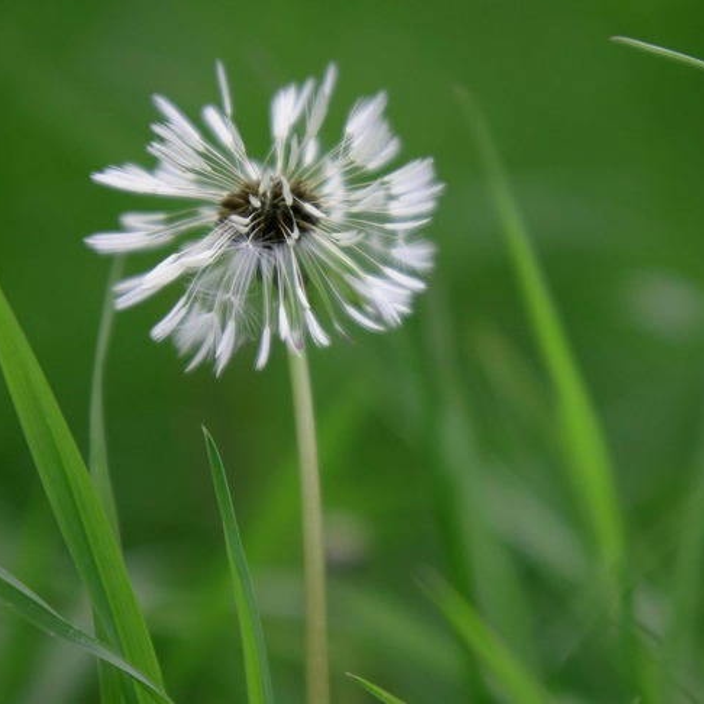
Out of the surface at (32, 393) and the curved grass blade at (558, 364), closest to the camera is the surface at (32, 393).
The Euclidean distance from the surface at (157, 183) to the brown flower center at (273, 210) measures 13 millimetres.
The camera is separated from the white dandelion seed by 193 millimetres.
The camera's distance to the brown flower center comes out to 193 millimetres.
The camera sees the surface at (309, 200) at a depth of 197 millimetres.
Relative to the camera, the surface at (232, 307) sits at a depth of 194 millimetres.
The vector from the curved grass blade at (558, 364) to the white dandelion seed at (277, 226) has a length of 63 millimetres.
